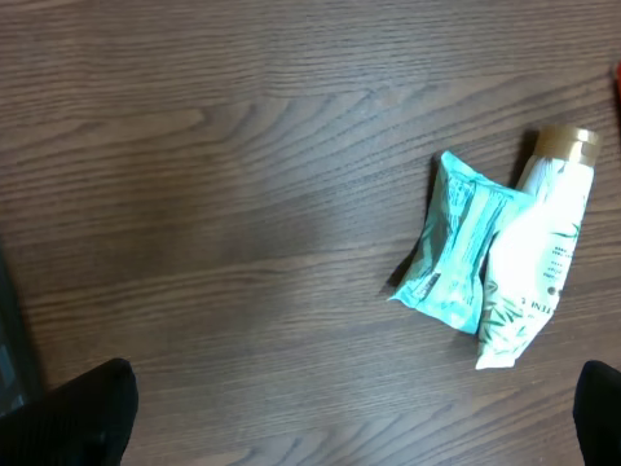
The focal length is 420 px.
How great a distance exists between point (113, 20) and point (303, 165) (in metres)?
0.171

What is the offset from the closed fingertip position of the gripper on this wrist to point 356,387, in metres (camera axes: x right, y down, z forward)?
(0.033, 0.103, 0.275)

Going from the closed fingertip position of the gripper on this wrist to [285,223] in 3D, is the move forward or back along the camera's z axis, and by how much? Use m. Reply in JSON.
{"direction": "forward", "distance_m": 0.250}

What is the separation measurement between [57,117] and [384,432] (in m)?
0.372

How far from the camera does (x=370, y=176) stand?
34.2 centimetres

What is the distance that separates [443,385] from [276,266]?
0.188 m

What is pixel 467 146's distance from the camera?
0.343 meters

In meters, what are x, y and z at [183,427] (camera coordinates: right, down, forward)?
(-0.108, 0.166, 0.367)

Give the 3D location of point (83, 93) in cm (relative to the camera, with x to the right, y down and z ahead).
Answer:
(-16.5, -10.2, 32.3)

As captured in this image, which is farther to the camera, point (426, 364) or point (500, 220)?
point (426, 364)

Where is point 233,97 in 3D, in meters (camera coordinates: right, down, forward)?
(-0.058, -0.104, 0.328)

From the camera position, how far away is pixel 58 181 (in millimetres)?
331

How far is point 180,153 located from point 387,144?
0.533 feet

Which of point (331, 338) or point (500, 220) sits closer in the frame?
point (500, 220)

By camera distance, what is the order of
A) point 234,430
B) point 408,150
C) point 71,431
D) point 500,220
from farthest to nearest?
point 234,430 → point 408,150 → point 500,220 → point 71,431

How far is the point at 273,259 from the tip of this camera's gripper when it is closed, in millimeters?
257

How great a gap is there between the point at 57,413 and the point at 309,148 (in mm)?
282

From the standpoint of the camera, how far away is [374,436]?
378 millimetres

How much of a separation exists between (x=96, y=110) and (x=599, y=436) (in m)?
0.353

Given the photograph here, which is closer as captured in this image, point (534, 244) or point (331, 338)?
point (534, 244)

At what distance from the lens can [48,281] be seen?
0.342 metres

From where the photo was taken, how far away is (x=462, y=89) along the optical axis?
0.336 meters

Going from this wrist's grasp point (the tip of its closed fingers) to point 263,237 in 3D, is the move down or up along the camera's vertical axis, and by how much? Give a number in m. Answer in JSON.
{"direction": "up", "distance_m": 0.030}

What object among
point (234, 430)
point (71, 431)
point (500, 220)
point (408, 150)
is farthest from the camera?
point (234, 430)

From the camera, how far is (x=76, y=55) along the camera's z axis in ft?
1.047

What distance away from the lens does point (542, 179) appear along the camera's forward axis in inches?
12.41

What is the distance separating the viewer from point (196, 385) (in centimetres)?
36.1
